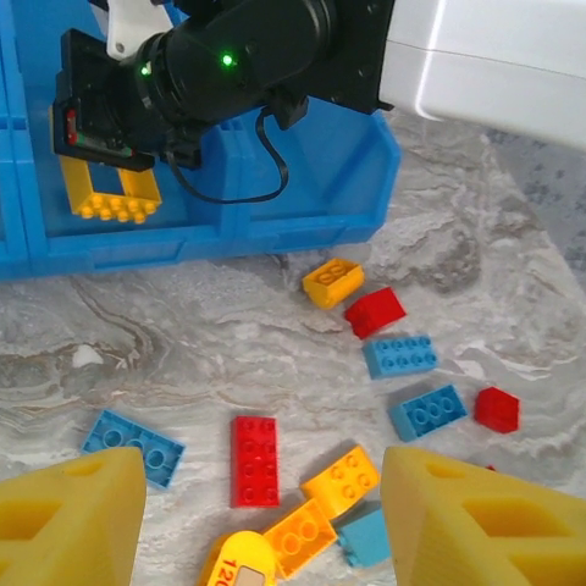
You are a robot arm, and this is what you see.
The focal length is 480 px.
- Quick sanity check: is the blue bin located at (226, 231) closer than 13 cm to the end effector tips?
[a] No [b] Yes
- [a] No
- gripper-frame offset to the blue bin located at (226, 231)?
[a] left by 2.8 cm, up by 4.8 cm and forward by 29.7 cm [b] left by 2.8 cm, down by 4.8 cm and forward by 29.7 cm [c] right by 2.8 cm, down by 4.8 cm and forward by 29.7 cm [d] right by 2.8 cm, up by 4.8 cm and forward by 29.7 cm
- [b] left by 2.8 cm, down by 4.8 cm and forward by 29.7 cm
